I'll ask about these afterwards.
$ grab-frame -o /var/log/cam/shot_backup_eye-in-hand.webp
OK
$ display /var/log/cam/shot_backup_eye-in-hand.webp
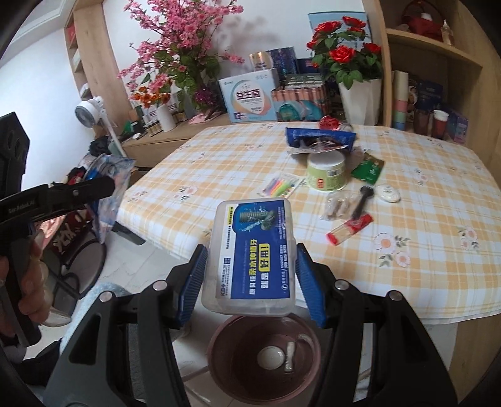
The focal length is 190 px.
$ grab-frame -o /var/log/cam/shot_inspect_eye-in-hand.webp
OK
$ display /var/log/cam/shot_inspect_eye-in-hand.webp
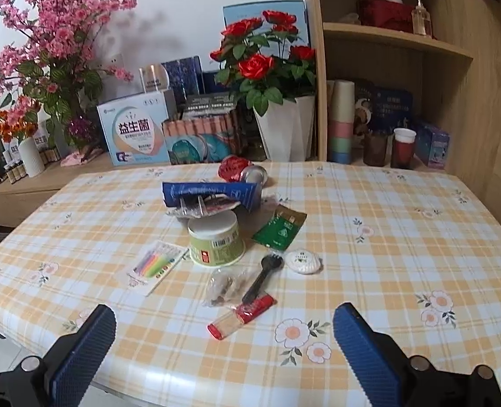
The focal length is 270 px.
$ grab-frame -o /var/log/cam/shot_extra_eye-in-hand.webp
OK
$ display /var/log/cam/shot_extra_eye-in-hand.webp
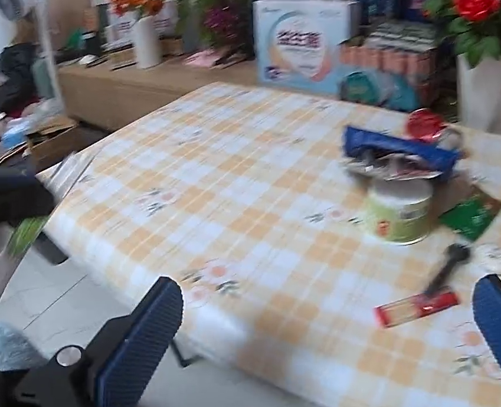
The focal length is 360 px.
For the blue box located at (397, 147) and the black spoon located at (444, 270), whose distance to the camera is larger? the blue box
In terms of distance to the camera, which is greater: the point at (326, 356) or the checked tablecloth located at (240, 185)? the checked tablecloth located at (240, 185)
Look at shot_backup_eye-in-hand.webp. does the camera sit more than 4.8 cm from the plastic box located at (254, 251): yes
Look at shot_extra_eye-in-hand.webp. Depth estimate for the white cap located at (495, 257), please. ~33.0 cm
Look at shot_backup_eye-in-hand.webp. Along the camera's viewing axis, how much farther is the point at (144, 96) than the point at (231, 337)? ~58.9 cm
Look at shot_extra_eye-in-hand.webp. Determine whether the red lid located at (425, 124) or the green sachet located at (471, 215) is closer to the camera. the green sachet
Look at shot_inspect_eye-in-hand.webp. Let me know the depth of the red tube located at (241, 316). ~29.3 cm
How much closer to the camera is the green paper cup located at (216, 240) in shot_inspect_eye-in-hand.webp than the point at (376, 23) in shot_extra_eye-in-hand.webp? 43.9 cm
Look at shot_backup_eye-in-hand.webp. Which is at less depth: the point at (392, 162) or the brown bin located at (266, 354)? the point at (392, 162)
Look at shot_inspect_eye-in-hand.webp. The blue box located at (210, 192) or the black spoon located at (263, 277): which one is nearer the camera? the black spoon
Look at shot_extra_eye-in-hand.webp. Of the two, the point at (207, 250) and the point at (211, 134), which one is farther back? the point at (211, 134)
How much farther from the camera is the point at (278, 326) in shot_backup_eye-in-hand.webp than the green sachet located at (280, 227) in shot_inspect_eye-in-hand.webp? 9.2 cm
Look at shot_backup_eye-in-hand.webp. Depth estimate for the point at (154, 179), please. ~57.5 cm
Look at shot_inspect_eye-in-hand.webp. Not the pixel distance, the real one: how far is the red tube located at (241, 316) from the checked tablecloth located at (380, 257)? ~22.6 cm
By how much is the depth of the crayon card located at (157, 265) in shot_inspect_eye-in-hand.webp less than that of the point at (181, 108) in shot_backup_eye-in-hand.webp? 76.3 cm
